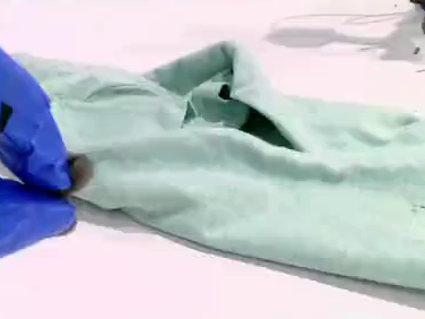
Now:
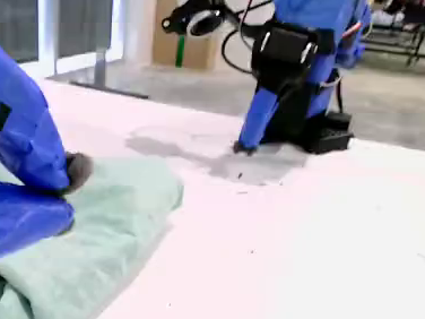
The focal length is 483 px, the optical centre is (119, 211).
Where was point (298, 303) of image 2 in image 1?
out of view
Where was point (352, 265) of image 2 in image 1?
out of view
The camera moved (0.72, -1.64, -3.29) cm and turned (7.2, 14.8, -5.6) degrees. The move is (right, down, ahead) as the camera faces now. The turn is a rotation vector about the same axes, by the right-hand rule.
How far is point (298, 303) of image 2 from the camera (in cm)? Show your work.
Match in image 1: out of view, so can't triangulate
Depth by eye ~ 25.6 cm
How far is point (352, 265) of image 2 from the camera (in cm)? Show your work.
Match in image 1: out of view, so can't triangulate
Depth by eye ~ 30.1 cm
